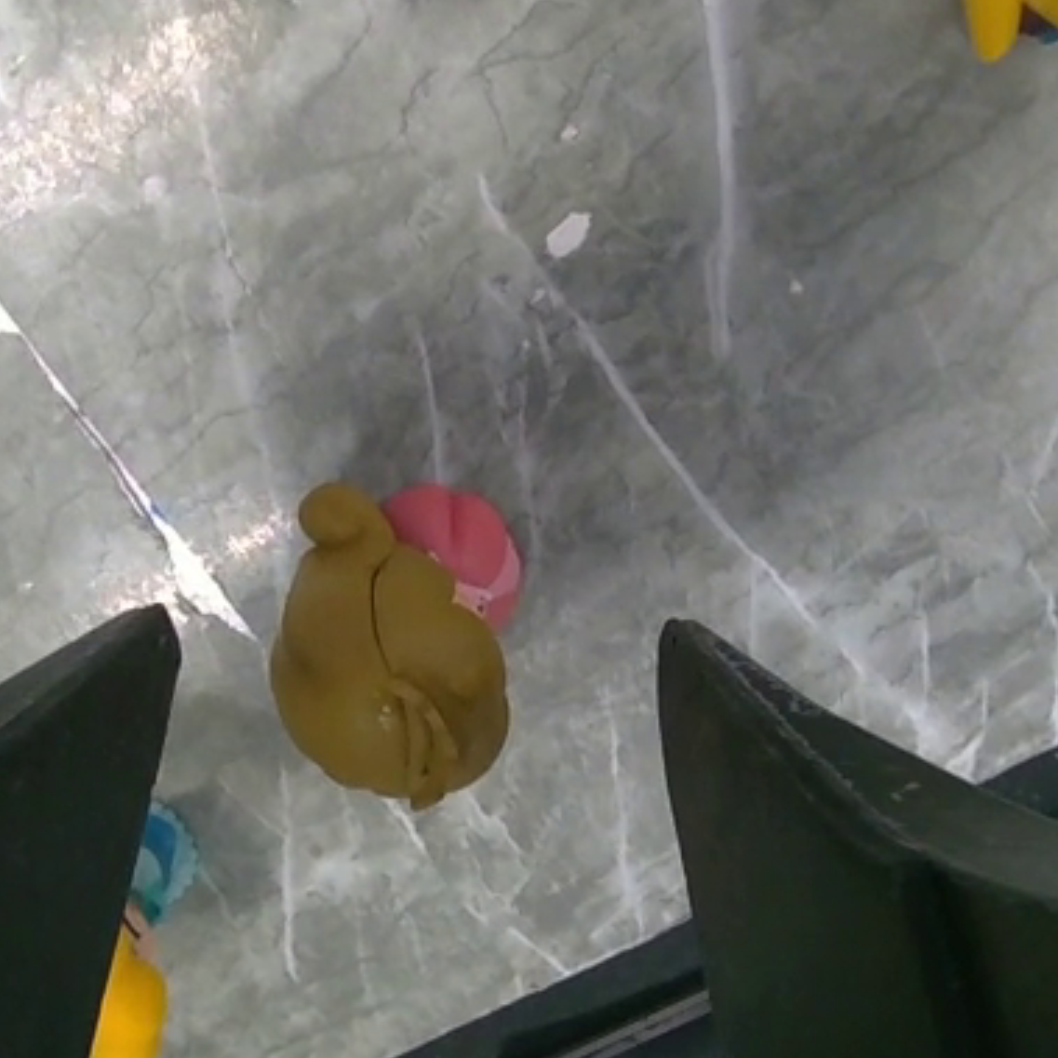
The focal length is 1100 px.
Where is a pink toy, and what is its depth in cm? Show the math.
Pixel: (448, 523)
Endpoints: (410, 485), (518, 598)
Size in pixels = √((518 - 410)² + (598 - 485)²) = 156 px
Real size ≈ 2.7 cm
Depth = focal length × real size / size in pixels = 1100 × 2.7 / 156 = 19.0 cm
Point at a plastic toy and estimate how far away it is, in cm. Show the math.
Pixel: (386, 671)
Endpoints: (297, 581), (484, 769)
Size in pixels = √((484 - 297)² + (769 - 581)²) = 265 px
Real size ≈ 3.8 cm
Depth = focal length × real size / size in pixels = 1100 × 3.8 / 265 = 15.8 cm
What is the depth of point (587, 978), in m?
0.235
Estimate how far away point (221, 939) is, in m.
0.226
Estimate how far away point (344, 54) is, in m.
0.164
